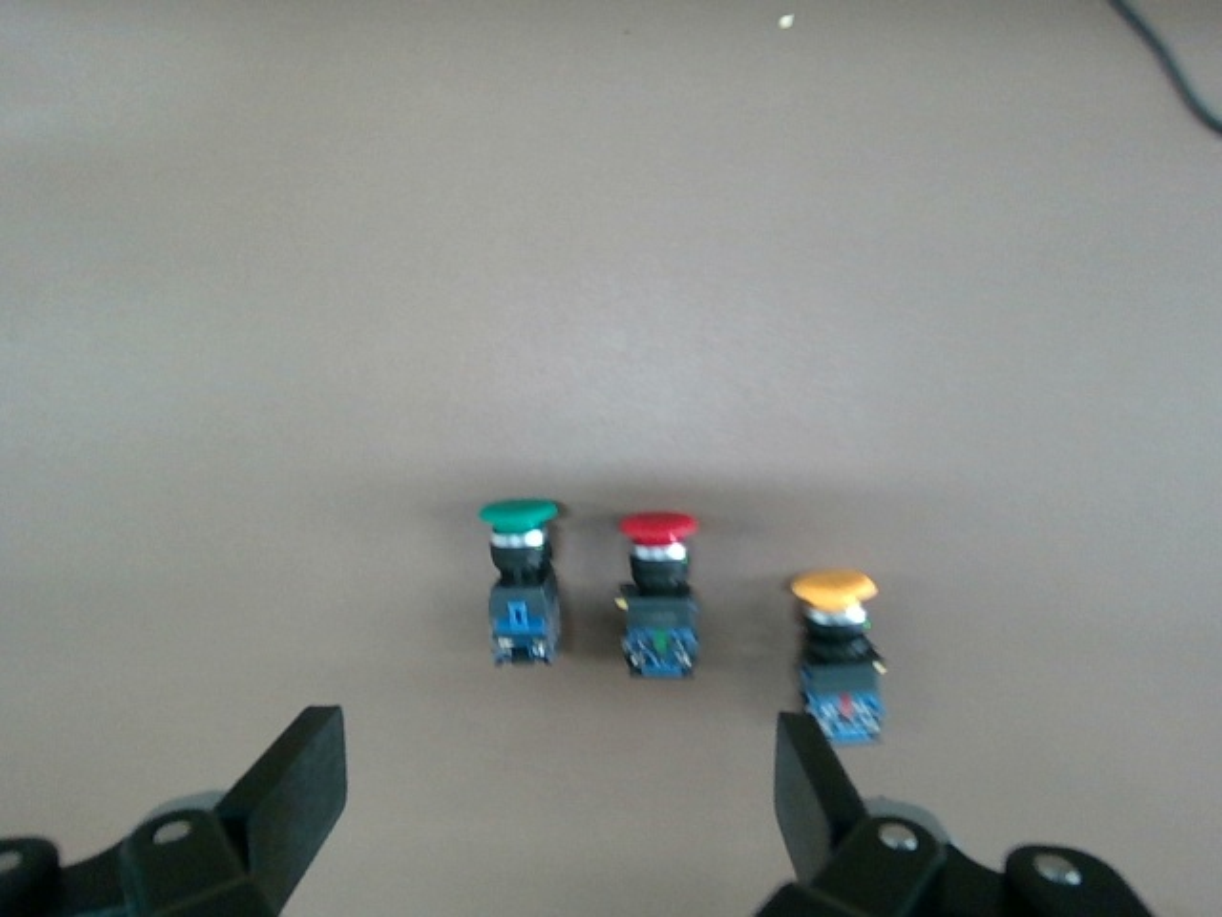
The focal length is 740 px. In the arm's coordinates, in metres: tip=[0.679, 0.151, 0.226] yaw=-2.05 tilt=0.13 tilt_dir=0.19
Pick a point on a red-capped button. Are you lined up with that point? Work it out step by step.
Red-capped button: pixel (652, 530)
Spot straight below the gripper: (625, 567)
Offset right in the picture ≈ 0.015 m
Offset up in the picture ≈ 0.023 m
Picture right, in the arm's axes = (cos(yaw), sin(yaw)) = (cos(-2.05), sin(-2.05)) = (-0.461, -0.887)
Picture up, in the arm's axes = (-sin(yaw), cos(yaw)) = (0.887, -0.461)
Move = offset right × picture right + offset up × picture up = 0.015 × (-0.461, -0.887) + 0.023 × (0.887, -0.461) = (0.013, -0.024) m
Goal = tip + move = (0.679, 0.151) + (0.013, -0.024) = (0.692, 0.127) m
Length of the move = √(0.013² + (-0.024)²) = 0.027 m
Lined up (within 0.02 m)? 0.027 ≥ 0.02, so no
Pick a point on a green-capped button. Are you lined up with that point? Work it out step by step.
Green-capped button: pixel (510, 516)
Spot straight below the gripper: (625, 567)
Offset right in the picture ≈ -0.052 m
Offset up in the picture ≈ 0.031 m
Picture right, in the arm's axes = (cos(yaw), sin(yaw)) = (cos(-2.05), sin(-2.05)) = (-0.461, -0.887)
Picture up, in the arm's axes = (-sin(yaw), cos(yaw)) = (0.887, -0.461)
Move = offset right × picture right + offset up × picture up = -0.052 × (-0.461, -0.887) + 0.031 × (0.887, -0.461) = (0.051, 0.032) m
Goal = tip + move = (0.679, 0.151) + (0.051, 0.032) = (0.730, 0.183) m
Length of the move = √(0.051² + 0.032²) = 0.060 m
Lined up (within 0.02 m)? 0.060 ≥ 0.02, so no
